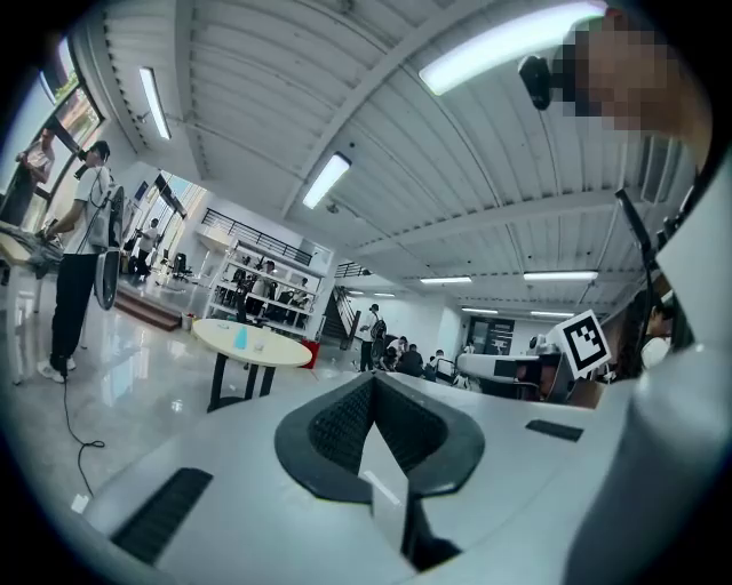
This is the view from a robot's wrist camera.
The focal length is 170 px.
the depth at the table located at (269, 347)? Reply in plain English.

The estimated depth of the table located at (269, 347) from the camera is 1.19m.

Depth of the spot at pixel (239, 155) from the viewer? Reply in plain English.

From the lens, the spot at pixel (239, 155) is about 1.84m away.

